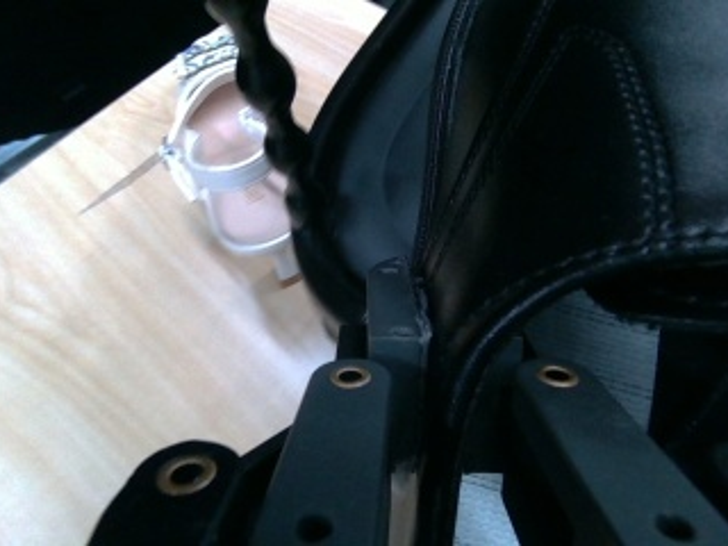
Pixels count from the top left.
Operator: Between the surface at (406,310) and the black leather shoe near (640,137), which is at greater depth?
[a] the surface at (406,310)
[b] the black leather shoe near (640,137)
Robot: [a] the surface at (406,310)
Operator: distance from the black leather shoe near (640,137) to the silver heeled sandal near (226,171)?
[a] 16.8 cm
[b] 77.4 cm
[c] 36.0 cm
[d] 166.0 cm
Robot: [a] 16.8 cm
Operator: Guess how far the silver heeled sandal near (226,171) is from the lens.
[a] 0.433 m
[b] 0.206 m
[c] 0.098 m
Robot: [b] 0.206 m
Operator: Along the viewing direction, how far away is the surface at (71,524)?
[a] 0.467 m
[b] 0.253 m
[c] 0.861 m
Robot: [b] 0.253 m
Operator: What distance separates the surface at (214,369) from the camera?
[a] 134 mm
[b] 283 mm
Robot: [b] 283 mm
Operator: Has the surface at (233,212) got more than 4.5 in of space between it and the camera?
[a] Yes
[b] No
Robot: [a] Yes
